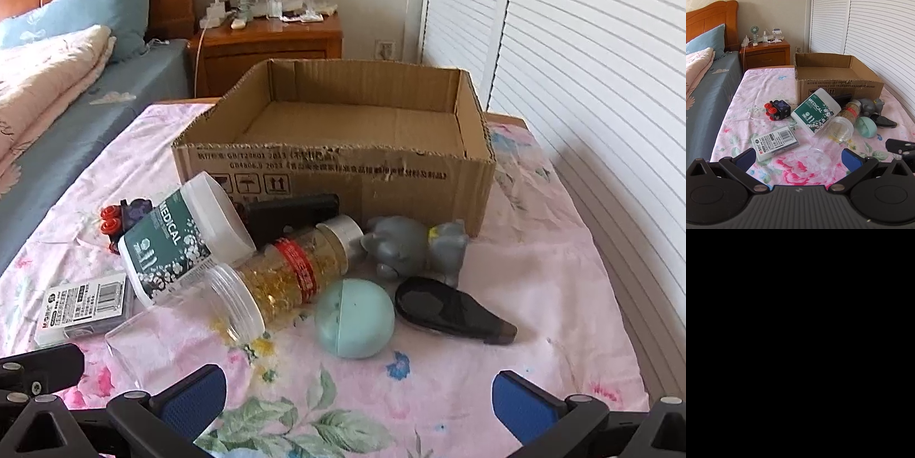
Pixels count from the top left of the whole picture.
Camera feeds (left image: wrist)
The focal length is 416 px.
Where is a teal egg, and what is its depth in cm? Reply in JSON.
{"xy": [355, 319], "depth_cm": 25.4}
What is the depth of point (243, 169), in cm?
30.5
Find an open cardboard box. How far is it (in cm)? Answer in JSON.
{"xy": [341, 172], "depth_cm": 30.1}
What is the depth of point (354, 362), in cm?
25.6
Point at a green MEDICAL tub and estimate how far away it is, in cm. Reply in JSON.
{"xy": [183, 239], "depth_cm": 25.0}
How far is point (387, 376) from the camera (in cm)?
25.1
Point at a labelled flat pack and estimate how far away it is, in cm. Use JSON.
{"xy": [80, 308], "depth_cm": 26.3}
